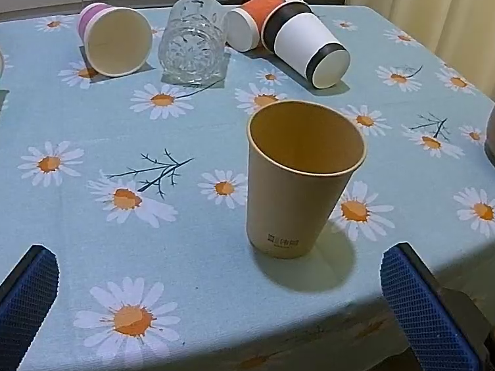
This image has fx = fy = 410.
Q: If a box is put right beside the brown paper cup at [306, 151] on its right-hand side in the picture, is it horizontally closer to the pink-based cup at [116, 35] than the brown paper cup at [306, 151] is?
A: no
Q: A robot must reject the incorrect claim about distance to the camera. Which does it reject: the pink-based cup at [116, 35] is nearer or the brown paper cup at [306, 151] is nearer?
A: the pink-based cup is nearer
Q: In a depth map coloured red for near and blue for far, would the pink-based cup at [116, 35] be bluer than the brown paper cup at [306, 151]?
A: yes
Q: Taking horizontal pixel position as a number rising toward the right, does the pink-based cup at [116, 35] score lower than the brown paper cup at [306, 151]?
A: yes
